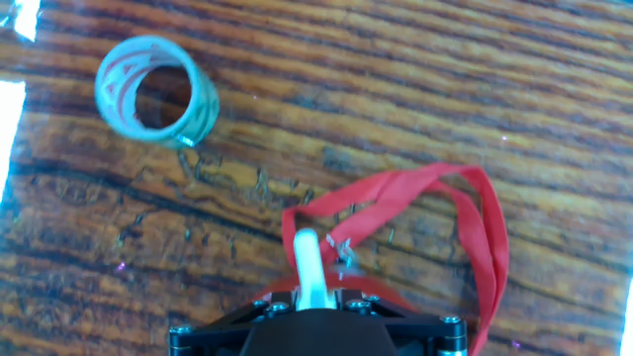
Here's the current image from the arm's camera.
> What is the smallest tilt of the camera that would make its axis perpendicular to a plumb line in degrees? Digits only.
86
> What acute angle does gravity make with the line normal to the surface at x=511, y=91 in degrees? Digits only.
0
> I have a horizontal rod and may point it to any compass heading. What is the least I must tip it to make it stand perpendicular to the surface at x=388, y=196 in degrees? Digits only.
65
